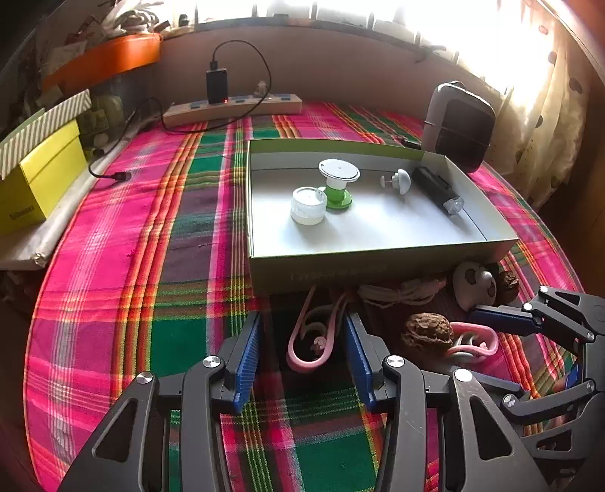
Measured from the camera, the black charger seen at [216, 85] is 12.1 inches away.
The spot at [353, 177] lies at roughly 6.7 inches from the camera.
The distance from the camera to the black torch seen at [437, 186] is 8.2 inches.
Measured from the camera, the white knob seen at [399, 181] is 8.0 inches away.
